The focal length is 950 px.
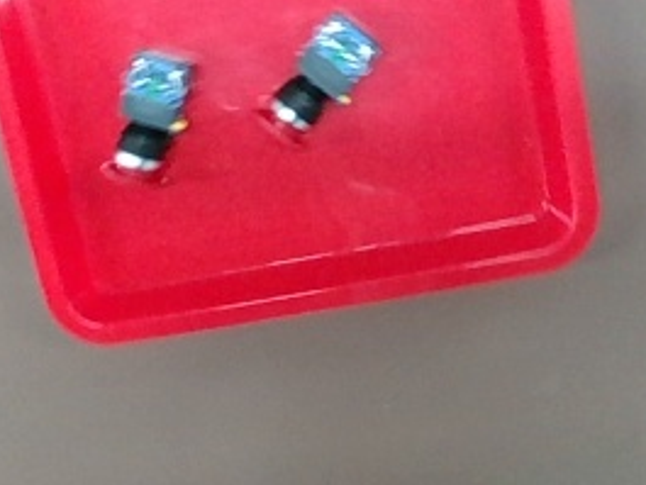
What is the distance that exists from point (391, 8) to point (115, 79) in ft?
0.55

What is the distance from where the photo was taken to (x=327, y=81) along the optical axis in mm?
527

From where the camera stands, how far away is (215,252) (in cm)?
58.4

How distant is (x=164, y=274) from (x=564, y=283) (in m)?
0.24

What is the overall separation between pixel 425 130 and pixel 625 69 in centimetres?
11.8

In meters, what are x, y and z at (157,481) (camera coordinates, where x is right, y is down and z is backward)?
(-0.111, 0.157, -0.633)

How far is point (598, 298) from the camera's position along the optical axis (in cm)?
58.7

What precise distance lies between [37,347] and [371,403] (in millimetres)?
217

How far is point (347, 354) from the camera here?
1.979ft

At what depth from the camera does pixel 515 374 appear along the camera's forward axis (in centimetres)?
60.3

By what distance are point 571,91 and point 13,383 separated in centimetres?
39.3

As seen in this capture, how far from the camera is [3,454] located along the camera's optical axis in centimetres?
63.1

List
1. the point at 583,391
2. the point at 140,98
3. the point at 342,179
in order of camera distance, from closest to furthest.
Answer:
the point at 140,98
the point at 342,179
the point at 583,391

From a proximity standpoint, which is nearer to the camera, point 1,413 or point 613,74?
point 613,74

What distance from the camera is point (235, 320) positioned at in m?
0.57

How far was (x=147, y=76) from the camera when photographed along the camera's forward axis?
20.71 inches

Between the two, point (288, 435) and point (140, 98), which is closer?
point (140, 98)

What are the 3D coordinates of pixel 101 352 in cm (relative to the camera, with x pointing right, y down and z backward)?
(-14.4, 7.0, -60.7)

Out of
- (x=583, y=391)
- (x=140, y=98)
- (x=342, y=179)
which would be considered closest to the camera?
(x=140, y=98)

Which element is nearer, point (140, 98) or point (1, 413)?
point (140, 98)

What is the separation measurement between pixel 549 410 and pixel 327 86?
249mm

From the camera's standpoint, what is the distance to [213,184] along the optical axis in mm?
571

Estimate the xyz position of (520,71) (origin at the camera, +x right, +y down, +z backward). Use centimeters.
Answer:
(11.3, -9.9, -54.7)
